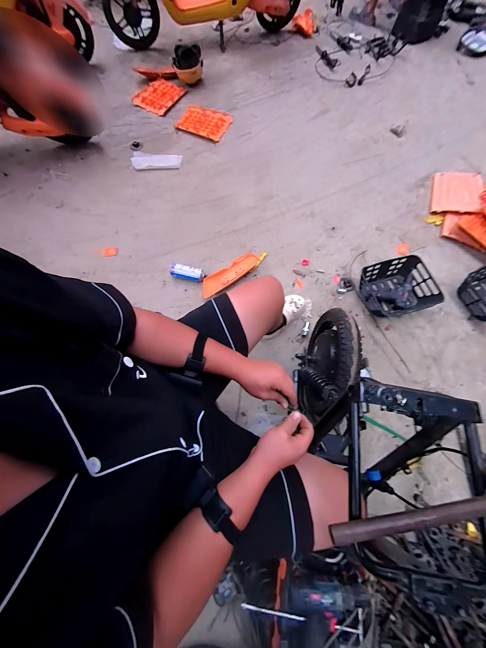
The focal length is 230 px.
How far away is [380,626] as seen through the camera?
2.526 feet

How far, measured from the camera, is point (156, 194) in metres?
1.388

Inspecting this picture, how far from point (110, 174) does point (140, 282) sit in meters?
0.825

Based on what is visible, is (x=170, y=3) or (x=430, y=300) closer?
(x=430, y=300)

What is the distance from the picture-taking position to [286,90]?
1811 mm

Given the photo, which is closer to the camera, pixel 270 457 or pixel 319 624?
pixel 270 457

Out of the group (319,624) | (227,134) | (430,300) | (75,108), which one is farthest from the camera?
(227,134)

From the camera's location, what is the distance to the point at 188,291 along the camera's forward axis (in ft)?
3.905

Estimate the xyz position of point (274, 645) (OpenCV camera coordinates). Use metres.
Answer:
(0.084, 0.848, 0.595)

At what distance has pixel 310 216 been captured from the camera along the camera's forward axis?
141.4cm

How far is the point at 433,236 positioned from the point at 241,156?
4.396ft

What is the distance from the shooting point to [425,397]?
0.392m

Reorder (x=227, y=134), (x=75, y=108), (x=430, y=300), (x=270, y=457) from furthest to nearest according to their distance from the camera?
(x=227, y=134) → (x=75, y=108) → (x=430, y=300) → (x=270, y=457)

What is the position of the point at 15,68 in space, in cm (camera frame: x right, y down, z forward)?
(-105.0, -118.2, 104.3)

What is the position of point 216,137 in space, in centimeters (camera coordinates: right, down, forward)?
(-19.1, -132.0, 160.0)

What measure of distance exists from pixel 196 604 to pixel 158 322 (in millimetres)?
412

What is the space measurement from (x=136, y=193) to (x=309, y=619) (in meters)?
1.923

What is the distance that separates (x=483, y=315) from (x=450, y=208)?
2.380 feet

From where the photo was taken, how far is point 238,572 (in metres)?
0.821

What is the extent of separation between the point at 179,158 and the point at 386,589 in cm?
234.4

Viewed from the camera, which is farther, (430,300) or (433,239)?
(433,239)

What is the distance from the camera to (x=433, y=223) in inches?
55.64

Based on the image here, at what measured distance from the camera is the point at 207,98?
1704 millimetres
